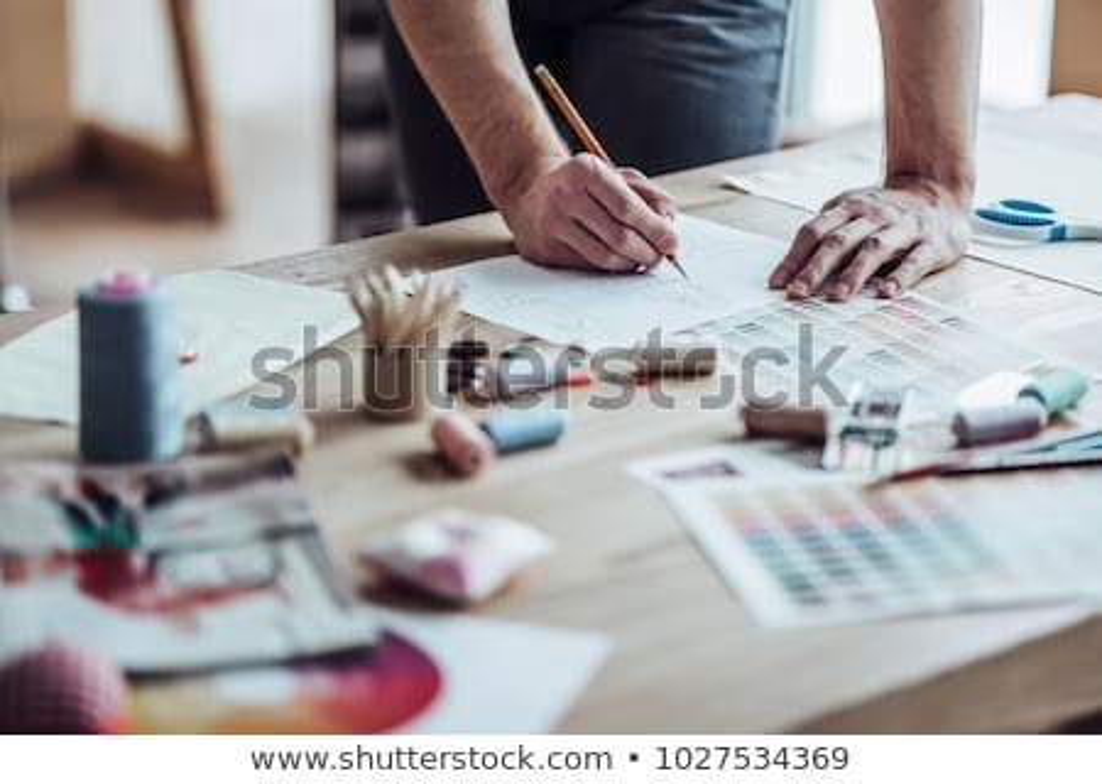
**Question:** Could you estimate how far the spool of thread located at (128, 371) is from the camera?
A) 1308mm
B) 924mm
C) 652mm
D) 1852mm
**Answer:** A

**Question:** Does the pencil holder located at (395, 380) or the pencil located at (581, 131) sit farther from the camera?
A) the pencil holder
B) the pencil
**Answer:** B

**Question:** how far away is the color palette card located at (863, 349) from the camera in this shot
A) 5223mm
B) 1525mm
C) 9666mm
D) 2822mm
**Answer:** B

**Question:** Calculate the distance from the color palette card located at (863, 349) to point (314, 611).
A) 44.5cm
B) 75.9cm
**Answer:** A

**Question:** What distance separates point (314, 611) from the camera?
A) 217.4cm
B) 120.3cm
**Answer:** B

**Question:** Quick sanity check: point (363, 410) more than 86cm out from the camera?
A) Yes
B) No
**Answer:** A

